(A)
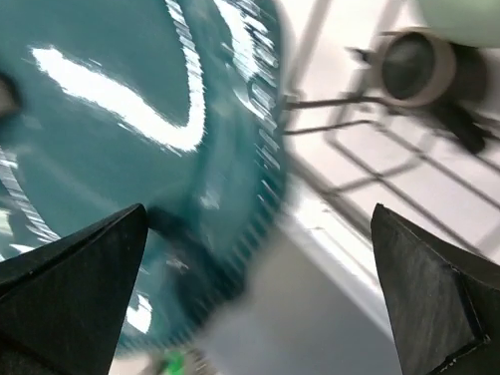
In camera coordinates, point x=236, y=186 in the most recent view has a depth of 12 cm.
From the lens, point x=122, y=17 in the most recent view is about 14 cm away.
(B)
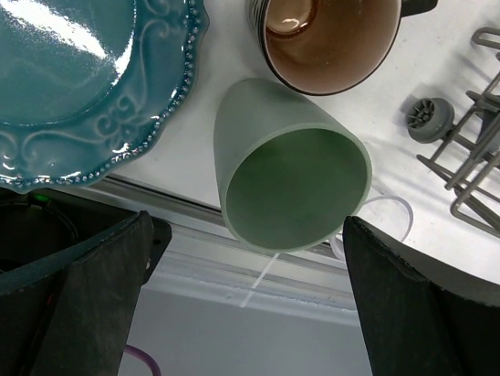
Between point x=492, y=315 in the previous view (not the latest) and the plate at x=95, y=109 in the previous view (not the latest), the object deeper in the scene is the plate at x=95, y=109 in the previous view (not the latest).
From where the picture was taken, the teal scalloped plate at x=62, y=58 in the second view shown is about 20 cm away.
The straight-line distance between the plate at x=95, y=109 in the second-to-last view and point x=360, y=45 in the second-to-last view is 32 cm.
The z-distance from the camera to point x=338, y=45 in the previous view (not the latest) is 42 cm.
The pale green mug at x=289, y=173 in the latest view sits 24 cm from the camera.
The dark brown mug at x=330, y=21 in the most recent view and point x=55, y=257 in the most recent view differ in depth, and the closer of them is point x=55, y=257 in the most recent view.
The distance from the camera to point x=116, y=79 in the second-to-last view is 15 cm.
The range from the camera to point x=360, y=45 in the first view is 39 cm.
